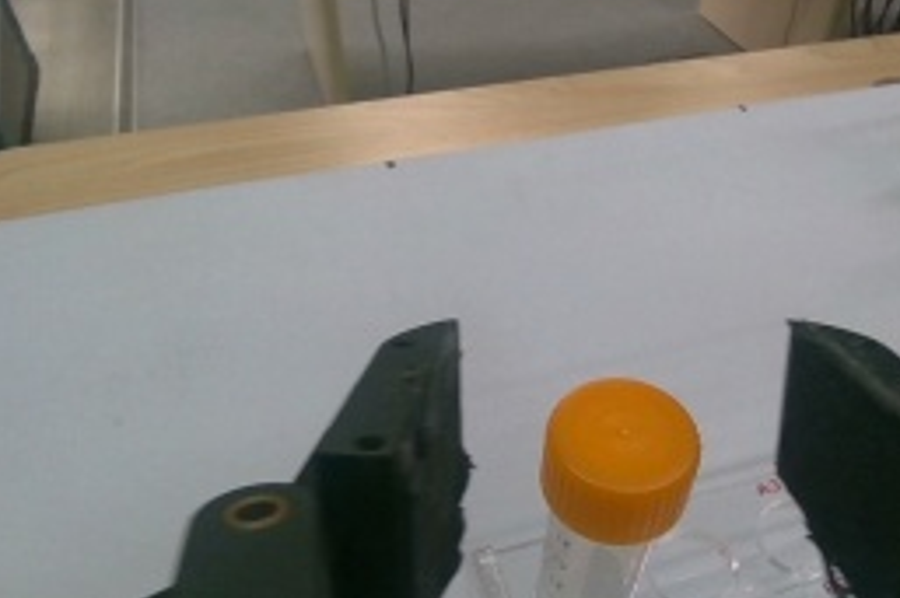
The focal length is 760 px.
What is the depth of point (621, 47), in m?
2.146
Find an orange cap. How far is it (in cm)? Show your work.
Location: (621, 456)
Edges: (592, 536), (643, 383)
Apparent size = √((643 - 592)² + (536 - 383)²) = 161 px
Actual size ≈ 2.2 cm
Distance = focal length · actual size / apparent size = 760 · 2.2 / 161 = 10.4 cm
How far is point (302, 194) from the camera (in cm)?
34.3
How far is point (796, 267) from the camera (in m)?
0.327
